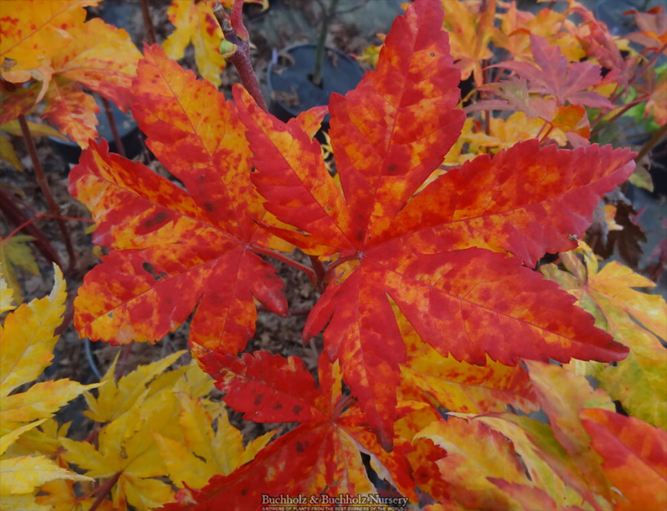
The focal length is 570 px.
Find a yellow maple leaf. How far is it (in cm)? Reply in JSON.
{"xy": [205, 445], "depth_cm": 24.4}
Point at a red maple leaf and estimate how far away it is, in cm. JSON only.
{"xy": [176, 221], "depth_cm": 19.5}
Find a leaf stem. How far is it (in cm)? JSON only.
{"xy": [45, 216], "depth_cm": 27.4}
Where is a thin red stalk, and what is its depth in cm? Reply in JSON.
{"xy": [47, 189], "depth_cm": 29.9}
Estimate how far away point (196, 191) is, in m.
0.192
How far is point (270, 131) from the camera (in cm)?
17.3
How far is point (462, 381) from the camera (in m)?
0.222
